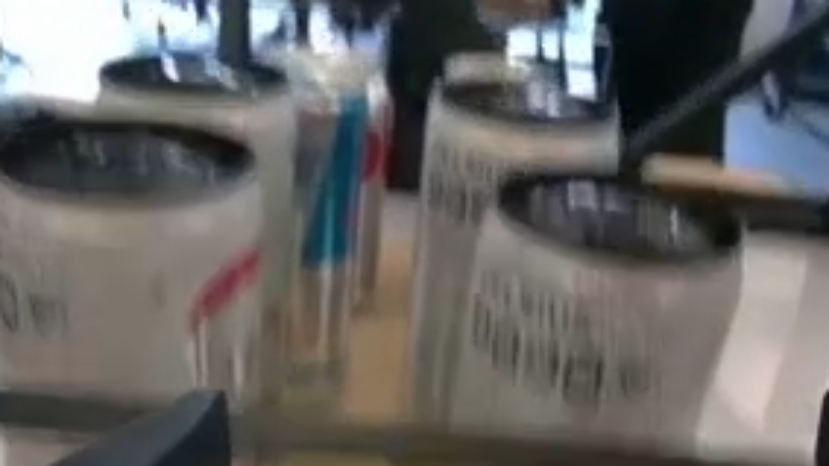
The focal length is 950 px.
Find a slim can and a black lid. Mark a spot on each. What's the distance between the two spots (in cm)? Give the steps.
Slim can: at (505, 127), depth ≈ 26.9 cm
Black lid: at (601, 215), depth ≈ 20.4 cm
Gap in the image plane ≈ 3.3 cm
Depth gap = 26.9 - 20.4 = 6.5 cm
Straight-line distance = √(gap in the image plane² + depth gap²) = √(3.3² + 6.5²) = 7.3 cm
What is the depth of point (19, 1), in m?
3.52
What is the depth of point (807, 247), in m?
0.82
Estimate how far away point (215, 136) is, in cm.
22.4
